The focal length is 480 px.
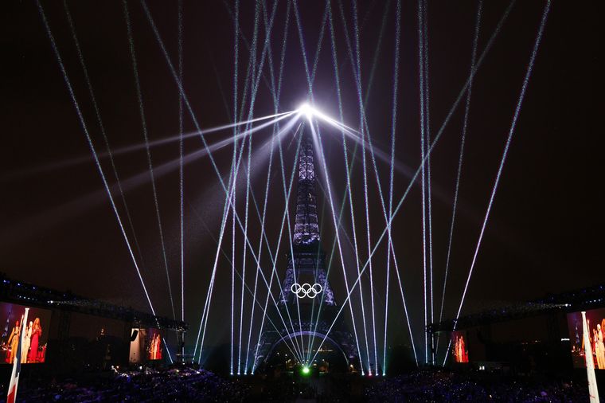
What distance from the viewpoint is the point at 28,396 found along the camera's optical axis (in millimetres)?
14070

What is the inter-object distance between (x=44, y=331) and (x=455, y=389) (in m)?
18.1

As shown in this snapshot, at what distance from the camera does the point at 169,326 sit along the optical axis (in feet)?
116

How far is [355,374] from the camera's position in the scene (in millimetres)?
37344

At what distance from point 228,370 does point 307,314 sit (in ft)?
43.7

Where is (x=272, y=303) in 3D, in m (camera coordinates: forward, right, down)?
(56.00, -3.48, 11.94)

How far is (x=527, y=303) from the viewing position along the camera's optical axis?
2562 centimetres

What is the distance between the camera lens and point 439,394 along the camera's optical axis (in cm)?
1653

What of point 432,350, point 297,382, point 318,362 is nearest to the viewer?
point 297,382

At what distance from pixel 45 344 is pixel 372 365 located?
131 feet

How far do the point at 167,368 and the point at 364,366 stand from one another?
30.7m

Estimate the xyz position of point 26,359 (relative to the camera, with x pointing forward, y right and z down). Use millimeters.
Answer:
(20625, -11855, 6792)

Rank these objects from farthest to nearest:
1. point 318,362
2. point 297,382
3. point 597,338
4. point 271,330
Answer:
1. point 318,362
2. point 271,330
3. point 297,382
4. point 597,338

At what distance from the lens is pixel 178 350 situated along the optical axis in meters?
40.3

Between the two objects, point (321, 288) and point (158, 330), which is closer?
point (158, 330)

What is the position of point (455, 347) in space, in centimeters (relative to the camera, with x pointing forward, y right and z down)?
(3409, 1089, 1038)

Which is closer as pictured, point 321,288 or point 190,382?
point 190,382

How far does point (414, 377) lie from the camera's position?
24.8 meters

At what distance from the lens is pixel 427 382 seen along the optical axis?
2169 centimetres

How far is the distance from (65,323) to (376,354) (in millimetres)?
36415

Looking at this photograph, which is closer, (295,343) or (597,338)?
(597,338)

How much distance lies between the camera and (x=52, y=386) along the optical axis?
1592 centimetres

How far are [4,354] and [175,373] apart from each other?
9.41 m
